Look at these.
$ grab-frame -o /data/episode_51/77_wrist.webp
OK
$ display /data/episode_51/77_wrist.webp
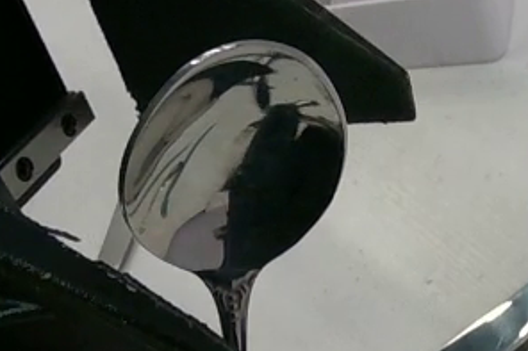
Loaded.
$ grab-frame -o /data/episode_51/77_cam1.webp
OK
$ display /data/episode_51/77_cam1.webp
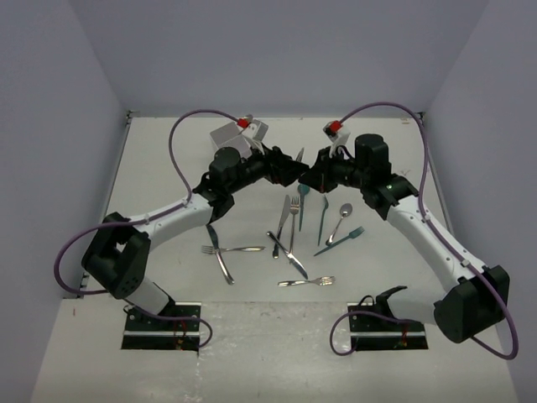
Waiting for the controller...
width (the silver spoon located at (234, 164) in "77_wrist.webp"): 37 mm
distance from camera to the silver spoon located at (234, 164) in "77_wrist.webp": 130 mm
